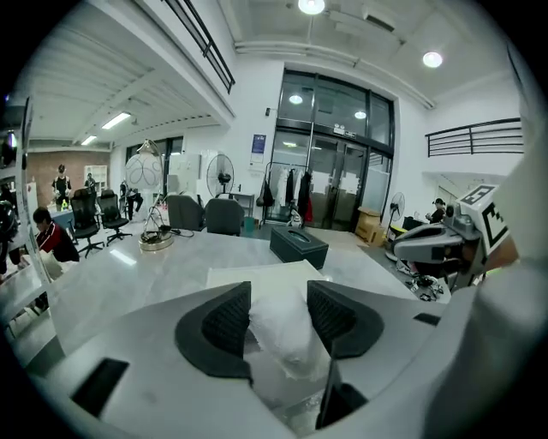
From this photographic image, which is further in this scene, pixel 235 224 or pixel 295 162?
pixel 295 162

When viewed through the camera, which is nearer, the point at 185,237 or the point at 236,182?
the point at 185,237

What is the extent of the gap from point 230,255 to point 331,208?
11.035ft

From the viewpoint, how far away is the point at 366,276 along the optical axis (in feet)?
1.315

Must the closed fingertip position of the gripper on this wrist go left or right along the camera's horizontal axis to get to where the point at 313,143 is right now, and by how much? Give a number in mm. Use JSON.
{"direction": "right", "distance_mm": 919}

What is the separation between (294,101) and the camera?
266.2 cm

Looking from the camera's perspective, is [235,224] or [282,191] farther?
[282,191]

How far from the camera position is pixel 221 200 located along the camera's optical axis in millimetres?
1238

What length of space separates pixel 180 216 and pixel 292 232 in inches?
52.13

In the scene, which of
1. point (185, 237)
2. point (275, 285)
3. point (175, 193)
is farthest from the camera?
point (175, 193)

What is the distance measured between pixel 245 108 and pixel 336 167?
8.832 ft

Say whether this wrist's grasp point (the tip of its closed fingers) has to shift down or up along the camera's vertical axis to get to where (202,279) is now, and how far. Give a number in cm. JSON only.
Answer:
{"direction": "down", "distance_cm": 11.2}

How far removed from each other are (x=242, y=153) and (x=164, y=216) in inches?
99.67

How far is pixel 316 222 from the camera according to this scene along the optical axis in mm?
3463

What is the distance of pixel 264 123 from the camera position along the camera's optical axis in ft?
8.555

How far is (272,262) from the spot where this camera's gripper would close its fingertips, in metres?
0.354

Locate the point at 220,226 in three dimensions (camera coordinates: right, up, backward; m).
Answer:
(-0.618, -0.068, -1.359)

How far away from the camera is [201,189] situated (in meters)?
2.553

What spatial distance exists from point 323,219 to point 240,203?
2.204 meters

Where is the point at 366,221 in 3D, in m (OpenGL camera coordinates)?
(2.229, -0.027, -2.891)

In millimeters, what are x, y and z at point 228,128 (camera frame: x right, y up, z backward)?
(-1158, 2202, -2615)

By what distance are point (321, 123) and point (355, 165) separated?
1451 millimetres

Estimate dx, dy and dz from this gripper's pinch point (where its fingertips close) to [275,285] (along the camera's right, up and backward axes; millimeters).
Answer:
(-11, -75, -133)

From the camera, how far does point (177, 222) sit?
124.7cm

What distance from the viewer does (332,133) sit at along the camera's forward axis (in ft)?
9.114

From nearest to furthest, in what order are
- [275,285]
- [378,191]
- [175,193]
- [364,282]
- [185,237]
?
[275,285]
[364,282]
[185,237]
[175,193]
[378,191]

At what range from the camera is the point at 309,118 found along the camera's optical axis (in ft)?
9.115
